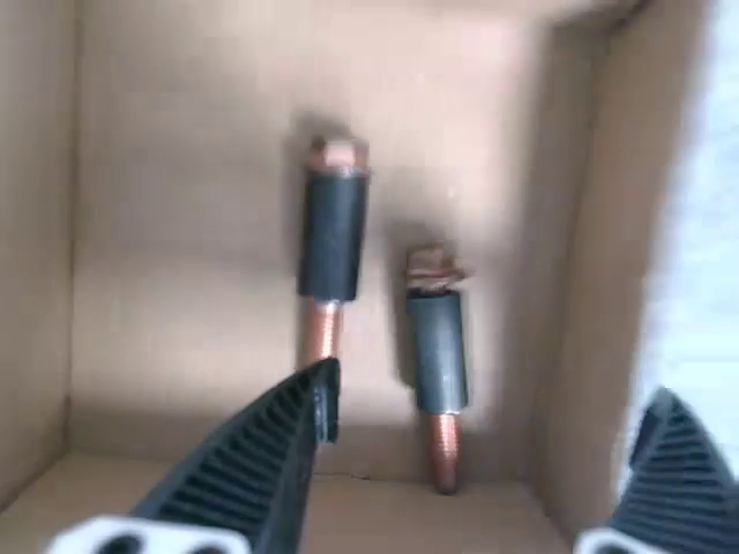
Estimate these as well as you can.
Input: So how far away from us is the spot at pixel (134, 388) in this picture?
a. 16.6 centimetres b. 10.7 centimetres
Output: a.
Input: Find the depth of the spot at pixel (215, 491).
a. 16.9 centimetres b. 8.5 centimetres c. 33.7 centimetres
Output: b.
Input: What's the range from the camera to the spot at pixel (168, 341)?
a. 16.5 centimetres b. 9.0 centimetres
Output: a.
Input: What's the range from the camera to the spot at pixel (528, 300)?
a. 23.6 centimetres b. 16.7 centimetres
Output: b.
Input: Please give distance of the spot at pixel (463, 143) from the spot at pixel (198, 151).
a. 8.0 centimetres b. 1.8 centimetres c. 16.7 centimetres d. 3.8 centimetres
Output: a.
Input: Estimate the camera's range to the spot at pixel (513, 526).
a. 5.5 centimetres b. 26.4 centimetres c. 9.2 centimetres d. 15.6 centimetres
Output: d.
